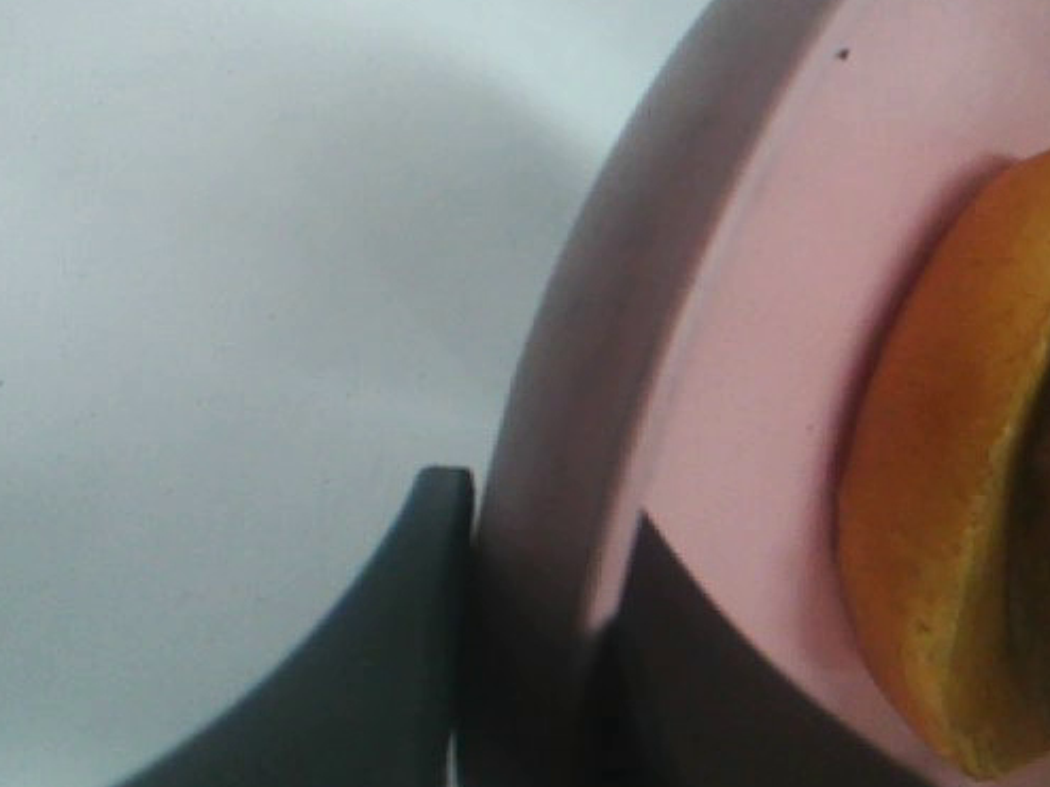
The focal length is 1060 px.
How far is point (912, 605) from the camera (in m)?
0.14
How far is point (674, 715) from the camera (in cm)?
7.2
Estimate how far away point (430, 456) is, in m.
0.32
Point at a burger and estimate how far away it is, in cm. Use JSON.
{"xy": [961, 479], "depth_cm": 14.2}
